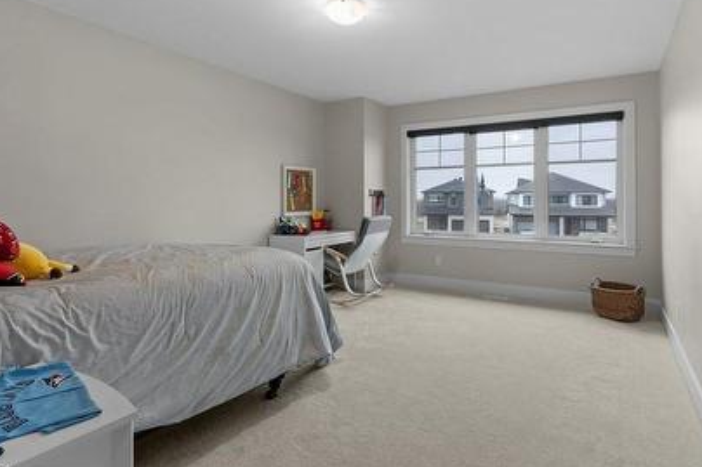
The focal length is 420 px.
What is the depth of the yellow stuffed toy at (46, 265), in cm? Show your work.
Opposite edges: (18, 244), (79, 270)
Physical size ≈ 28.9 cm
Size in the image = √((79 - 18)² + (270 - 244)²) = 66 px
Distance = focal length × physical size / size in the image = 420 × 28.9 / 66 = 183.9 cm
